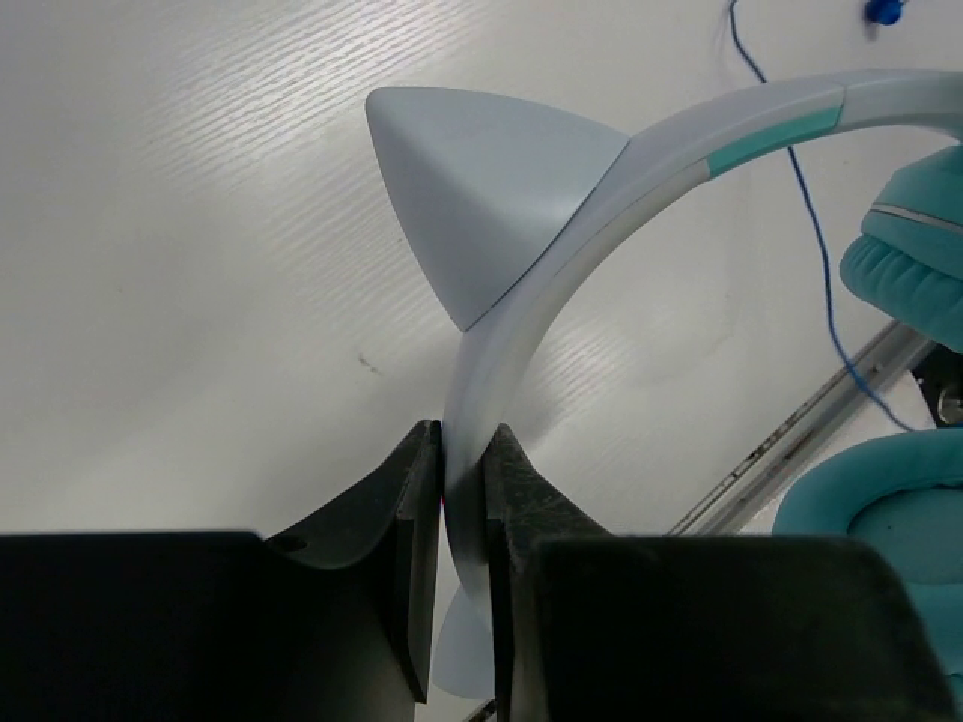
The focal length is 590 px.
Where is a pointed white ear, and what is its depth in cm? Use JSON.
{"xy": [489, 173], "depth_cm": 10.3}
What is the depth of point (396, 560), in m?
0.077
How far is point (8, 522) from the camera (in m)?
0.231
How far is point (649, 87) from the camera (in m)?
0.311
